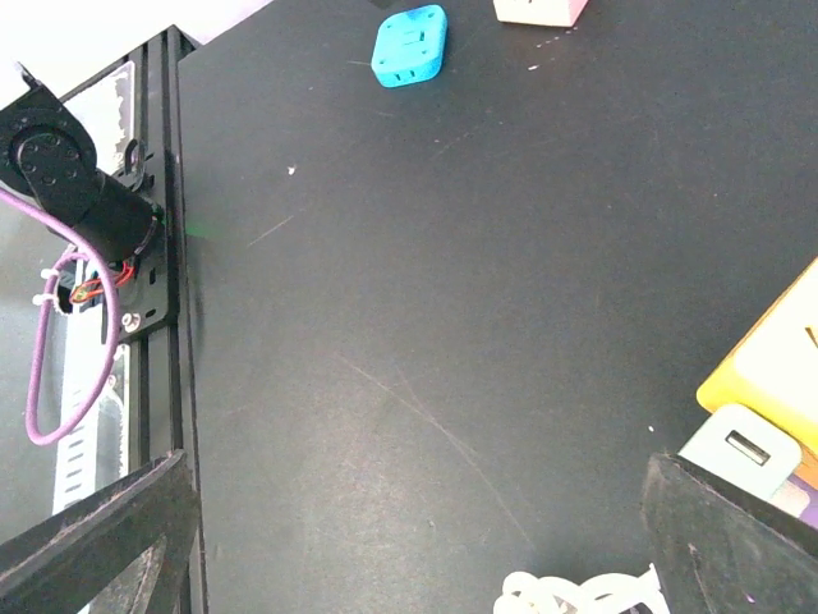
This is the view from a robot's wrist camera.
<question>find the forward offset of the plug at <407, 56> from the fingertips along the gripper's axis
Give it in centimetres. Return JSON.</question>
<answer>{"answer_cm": 35.9}</answer>
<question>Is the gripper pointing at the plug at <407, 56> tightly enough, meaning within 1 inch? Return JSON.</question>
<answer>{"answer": false}</answer>
